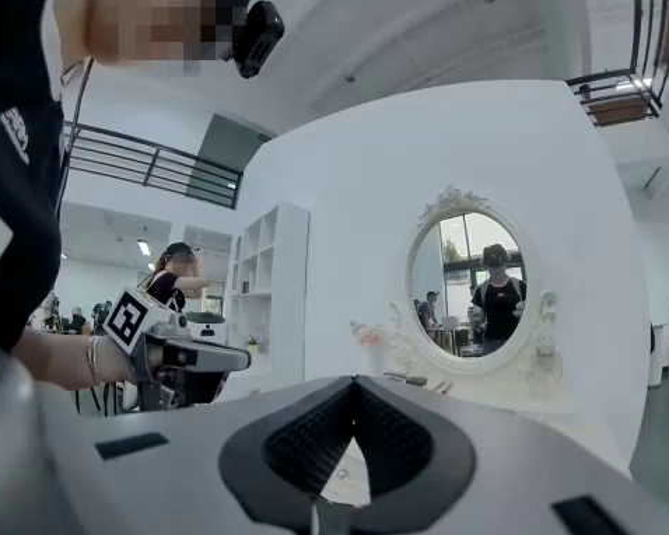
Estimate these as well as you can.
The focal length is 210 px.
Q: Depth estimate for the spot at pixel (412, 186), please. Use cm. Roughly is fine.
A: 94 centimeters
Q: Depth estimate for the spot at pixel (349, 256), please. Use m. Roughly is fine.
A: 1.20 meters
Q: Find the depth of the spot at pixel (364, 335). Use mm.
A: 895 millimeters
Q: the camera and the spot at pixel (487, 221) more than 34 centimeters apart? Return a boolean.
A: true
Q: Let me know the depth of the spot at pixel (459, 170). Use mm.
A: 768 millimeters
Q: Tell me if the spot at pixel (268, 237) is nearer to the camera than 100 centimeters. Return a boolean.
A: false
